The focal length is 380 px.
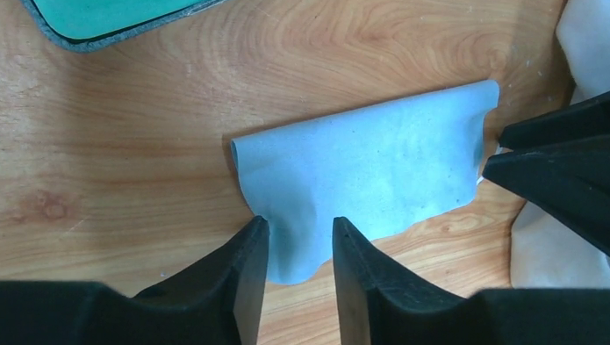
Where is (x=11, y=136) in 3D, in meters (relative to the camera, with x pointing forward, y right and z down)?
(0.104, -0.082, -0.010)

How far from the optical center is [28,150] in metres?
0.107

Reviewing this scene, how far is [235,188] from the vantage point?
5.60 inches

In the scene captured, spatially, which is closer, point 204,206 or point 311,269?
point 204,206

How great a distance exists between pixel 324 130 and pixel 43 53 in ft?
0.309

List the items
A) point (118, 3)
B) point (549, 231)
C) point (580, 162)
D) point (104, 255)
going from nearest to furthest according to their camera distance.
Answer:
point (118, 3), point (104, 255), point (580, 162), point (549, 231)

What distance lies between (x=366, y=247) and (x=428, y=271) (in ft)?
0.412

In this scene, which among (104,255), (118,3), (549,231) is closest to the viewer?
(118,3)

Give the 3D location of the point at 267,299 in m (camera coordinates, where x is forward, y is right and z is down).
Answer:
(0.166, -0.017, 0.056)

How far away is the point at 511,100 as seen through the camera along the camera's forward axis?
0.206m

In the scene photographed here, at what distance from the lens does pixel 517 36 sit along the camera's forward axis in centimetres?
19.2

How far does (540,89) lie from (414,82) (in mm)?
97

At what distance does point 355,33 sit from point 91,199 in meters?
0.110

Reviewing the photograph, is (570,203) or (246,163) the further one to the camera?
(570,203)

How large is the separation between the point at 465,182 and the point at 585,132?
0.058m

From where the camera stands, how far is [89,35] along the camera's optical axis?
0.305 feet

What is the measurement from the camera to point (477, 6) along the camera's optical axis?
0.173 metres

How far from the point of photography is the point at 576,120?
6.97 inches

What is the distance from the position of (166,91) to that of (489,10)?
0.494 feet

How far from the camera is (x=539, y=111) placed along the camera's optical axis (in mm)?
221

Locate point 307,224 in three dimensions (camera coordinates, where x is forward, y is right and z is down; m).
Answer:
(0.159, 0.001, 0.022)

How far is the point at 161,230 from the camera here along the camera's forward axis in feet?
0.437
